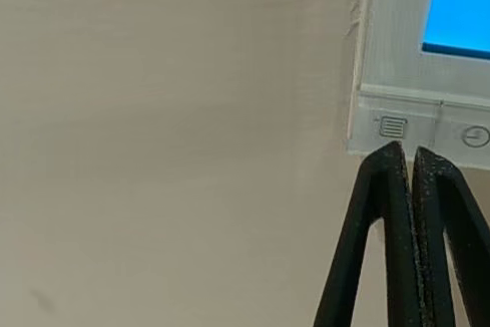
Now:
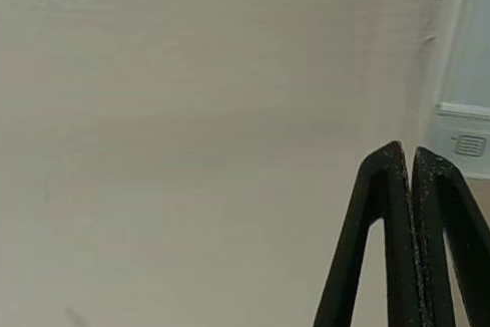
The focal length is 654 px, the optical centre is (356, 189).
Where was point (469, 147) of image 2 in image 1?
[392, 129]
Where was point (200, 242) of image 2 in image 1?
[154, 226]
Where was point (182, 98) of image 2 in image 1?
[124, 83]
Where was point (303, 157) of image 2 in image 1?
[245, 142]
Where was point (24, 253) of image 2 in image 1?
out of view
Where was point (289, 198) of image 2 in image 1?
[235, 182]
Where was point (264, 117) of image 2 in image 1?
[204, 102]
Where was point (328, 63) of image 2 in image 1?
[260, 48]
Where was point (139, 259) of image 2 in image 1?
[97, 243]
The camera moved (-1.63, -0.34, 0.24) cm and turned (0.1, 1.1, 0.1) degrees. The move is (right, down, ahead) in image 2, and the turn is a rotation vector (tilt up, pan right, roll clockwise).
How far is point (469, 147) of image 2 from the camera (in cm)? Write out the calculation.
Same point in image 1: (392, 129)
Lens distortion: small
Without the rotation = (392, 129) rotated by (-0.1, -1.1, -0.1) degrees = (379, 130)
Shift in x = 379 - 469 = -90 px
Pixels from centre = 379 - 356 = 23 px
Depth = (focal length * move right - pixels from centre * move ahead) / shift = (654 * (-1.63) - 23 * 0.24) / (-90) = (-1066.02 - 5.52) / (-90) = -1071.54 / (-90) = 11.9 cm
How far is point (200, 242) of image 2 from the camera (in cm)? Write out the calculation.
Same point in image 1: (154, 226)
Lens distortion: small
Without the rotation = (154, 226) rotated by (-0.1, -1.1, -0.1) degrees = (140, 228)
Shift in x = 140 - 200 = -60 px
Pixels from centre = 140 - 356 = -216 px
Depth = (focal length * move right - pixels from centre * move ahead) / shift = (654 * (-1.63) - (-216) * 0.24) / (-60) = (-1066.02 - (-51.84)) / (-60) = -1014.18 / (-60) = 16.9 cm
